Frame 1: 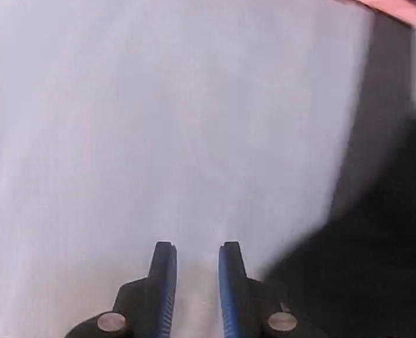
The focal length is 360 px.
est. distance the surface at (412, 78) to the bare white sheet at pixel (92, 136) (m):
0.223
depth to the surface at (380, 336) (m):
0.157
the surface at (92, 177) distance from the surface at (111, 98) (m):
0.051
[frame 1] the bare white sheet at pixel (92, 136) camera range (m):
0.203
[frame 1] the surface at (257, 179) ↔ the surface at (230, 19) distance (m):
0.120
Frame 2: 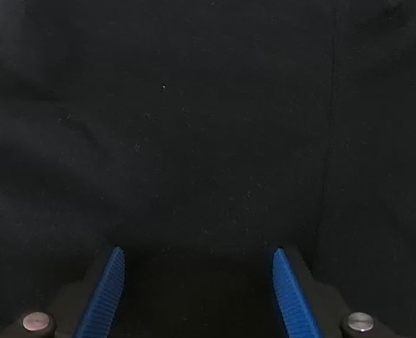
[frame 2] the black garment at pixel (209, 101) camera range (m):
0.129
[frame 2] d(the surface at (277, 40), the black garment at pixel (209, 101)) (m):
0.042
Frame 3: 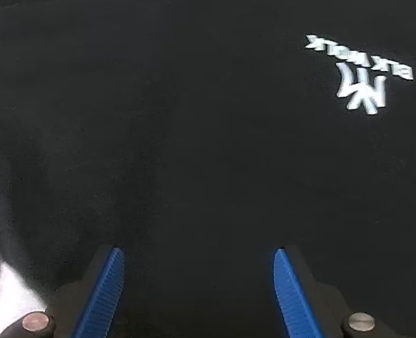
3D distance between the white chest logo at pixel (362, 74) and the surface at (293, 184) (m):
0.070
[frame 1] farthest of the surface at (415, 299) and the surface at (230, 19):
surface at (230, 19)
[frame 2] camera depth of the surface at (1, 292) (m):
0.103
